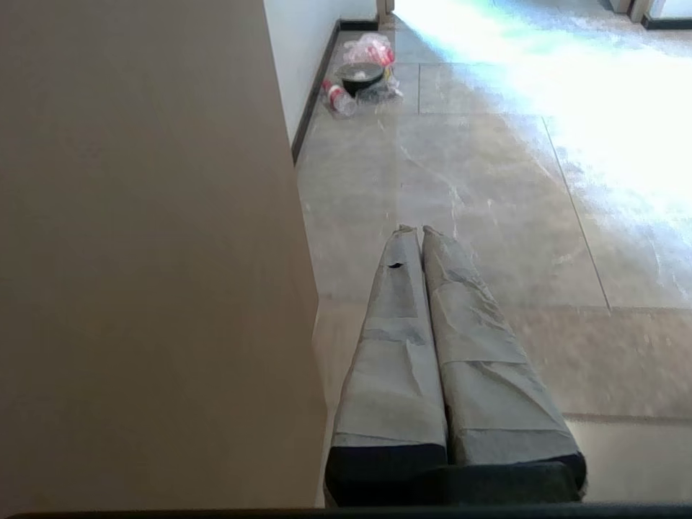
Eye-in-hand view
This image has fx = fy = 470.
How far away does the point at (512, 21) sit from the point where this was shot? Tell me briefly.
Around 217.4 cm.

How far away does the small bottle at pixel (341, 101) sit from the point where this was shot? Tell me briefly.
Around 159.9 cm.

How far away does the point at (539, 123) sit from the point where this was shot? Tell me briefly.
Around 149.3 cm.

How far away does the point at (215, 450) sit from the point where this was shot? Tell me briefly.
Around 36.1 cm.

